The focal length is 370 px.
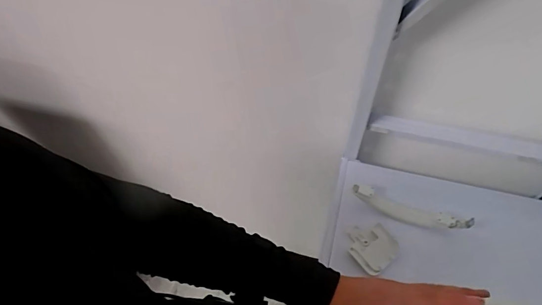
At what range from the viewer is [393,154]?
76.2 cm

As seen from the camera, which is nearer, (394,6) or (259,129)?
(394,6)

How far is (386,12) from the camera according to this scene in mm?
406

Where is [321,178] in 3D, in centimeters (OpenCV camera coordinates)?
(12.1, 6.3, 87.2)

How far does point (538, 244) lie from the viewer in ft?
2.063

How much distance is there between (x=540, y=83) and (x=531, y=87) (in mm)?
11

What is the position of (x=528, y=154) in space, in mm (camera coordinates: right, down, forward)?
(420, 4, 597)

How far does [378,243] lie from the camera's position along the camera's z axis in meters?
0.596

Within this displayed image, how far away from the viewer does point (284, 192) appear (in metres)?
0.915

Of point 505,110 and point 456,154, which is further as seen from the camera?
point 456,154

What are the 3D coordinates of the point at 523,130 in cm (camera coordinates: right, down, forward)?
(41.6, -3.6, 60.2)

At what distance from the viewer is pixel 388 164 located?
0.782 metres

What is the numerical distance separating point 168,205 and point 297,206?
0.511 m

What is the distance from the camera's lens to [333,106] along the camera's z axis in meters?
0.565

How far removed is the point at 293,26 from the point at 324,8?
1.45 inches

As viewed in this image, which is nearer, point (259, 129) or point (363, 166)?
point (363, 166)

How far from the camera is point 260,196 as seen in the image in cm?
93.2

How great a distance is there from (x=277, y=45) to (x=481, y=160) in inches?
20.33

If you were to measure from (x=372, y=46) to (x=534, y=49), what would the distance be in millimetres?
253

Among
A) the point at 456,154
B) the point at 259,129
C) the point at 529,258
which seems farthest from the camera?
the point at 259,129

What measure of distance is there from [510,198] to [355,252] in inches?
12.63

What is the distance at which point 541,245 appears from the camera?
62.6 centimetres

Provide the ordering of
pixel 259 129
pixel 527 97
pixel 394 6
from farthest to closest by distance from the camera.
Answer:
pixel 259 129
pixel 527 97
pixel 394 6
